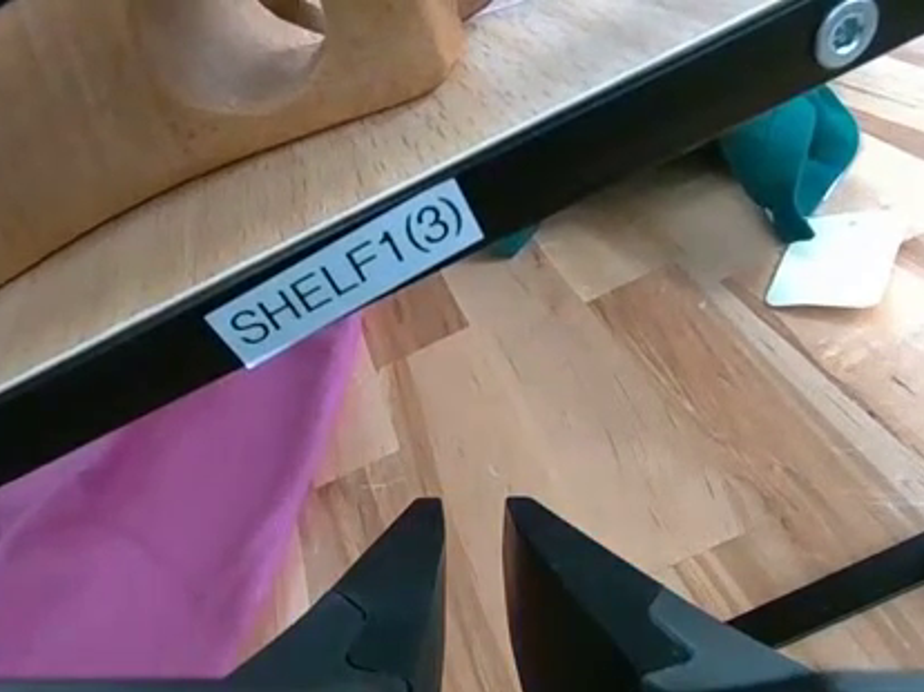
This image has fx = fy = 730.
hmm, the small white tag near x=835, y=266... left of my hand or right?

right

